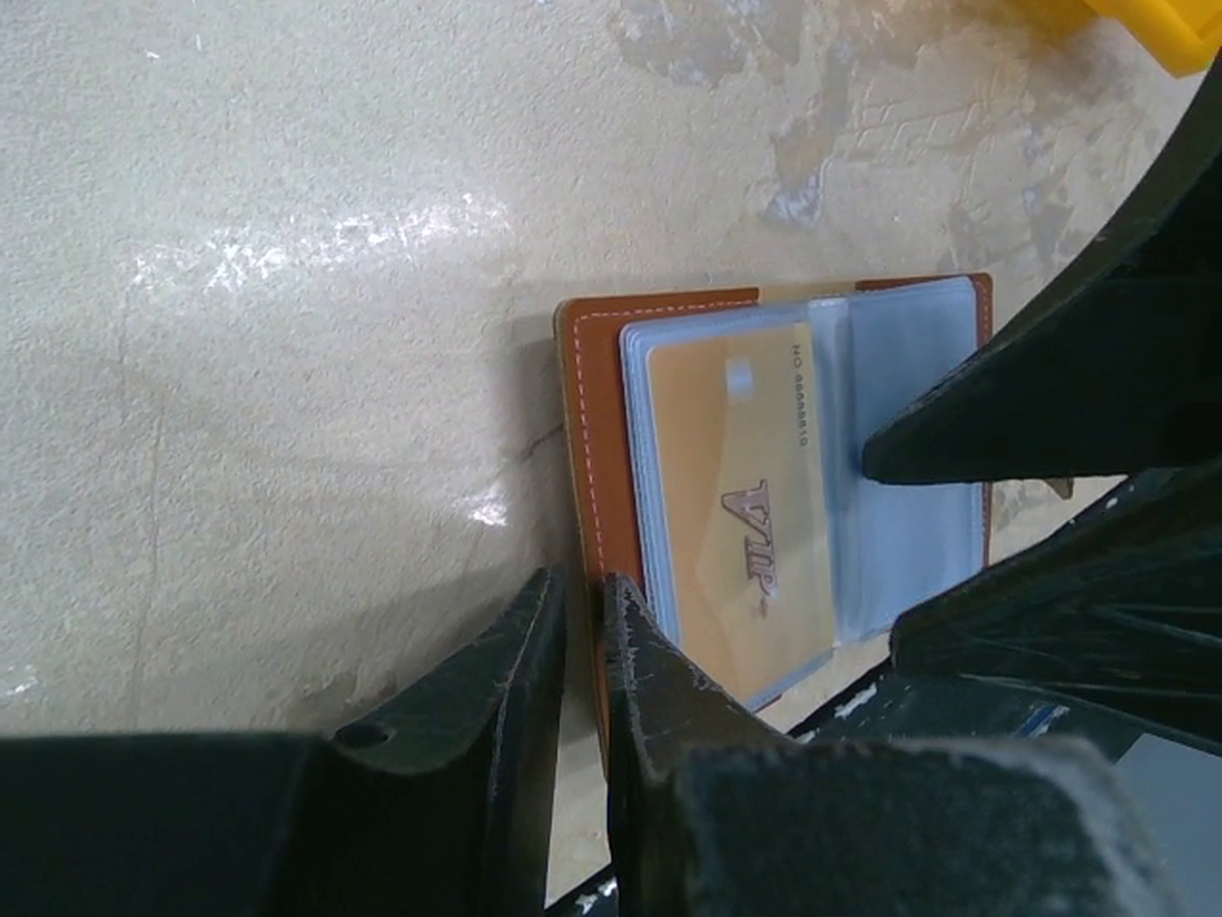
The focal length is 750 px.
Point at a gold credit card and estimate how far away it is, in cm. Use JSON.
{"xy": [736, 396], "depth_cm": 16.6}
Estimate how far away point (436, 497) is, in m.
0.15
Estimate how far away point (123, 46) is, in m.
0.11
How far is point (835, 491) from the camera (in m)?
0.19
